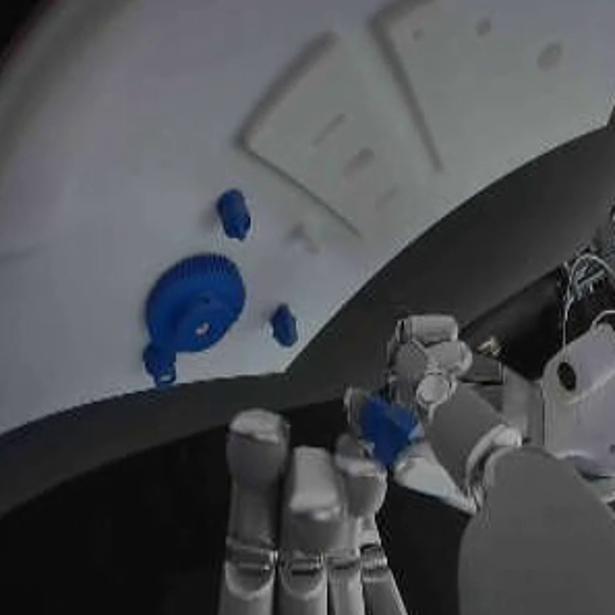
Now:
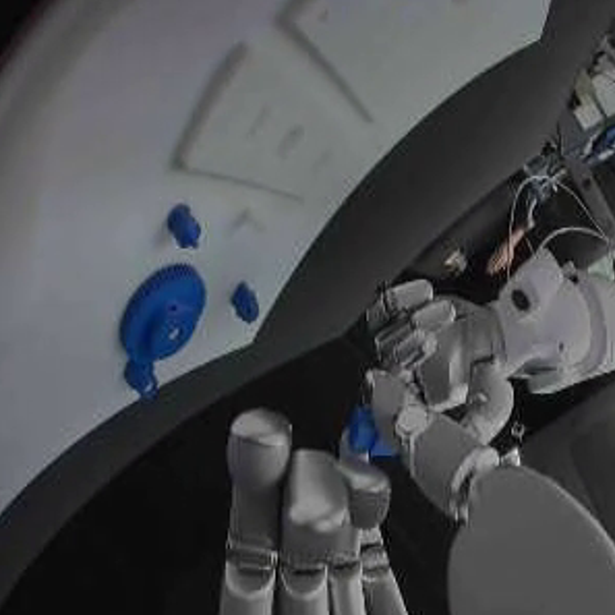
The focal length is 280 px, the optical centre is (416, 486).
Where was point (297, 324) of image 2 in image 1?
[331, 368]
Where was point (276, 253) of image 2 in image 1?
[324, 283]
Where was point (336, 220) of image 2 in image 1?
[388, 269]
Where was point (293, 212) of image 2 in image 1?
[348, 243]
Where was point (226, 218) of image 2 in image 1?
[280, 224]
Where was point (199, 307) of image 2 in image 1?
[235, 311]
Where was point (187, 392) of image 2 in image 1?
[209, 401]
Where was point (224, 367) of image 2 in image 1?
[251, 389]
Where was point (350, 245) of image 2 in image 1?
[398, 300]
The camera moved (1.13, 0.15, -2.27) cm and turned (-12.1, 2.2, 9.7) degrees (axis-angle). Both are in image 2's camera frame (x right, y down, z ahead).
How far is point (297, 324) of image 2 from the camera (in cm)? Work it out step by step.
Match in image 1: (331, 368)
Lens distortion: too large to triangulate
Depth ≈ 38.1 cm
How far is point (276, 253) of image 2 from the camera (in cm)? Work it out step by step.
Match in image 1: (324, 283)
Lens distortion: too large to triangulate
Depth ≈ 18.8 cm
